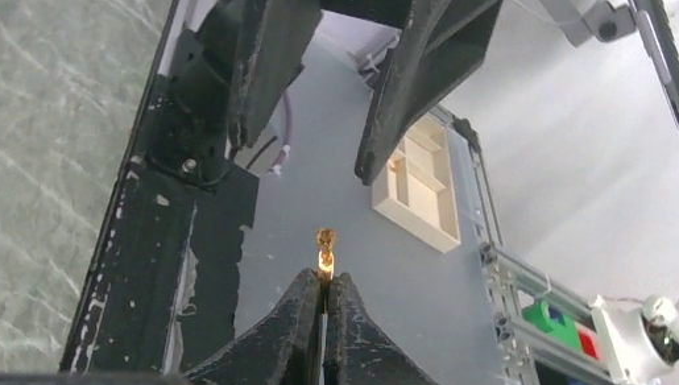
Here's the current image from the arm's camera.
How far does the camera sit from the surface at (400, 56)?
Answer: 14.3 centimeters
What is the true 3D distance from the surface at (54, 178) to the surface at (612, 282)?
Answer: 176.5 centimeters
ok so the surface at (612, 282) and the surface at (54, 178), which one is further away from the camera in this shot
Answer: The surface at (612, 282)
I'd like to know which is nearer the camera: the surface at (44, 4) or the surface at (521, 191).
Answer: The surface at (44, 4)
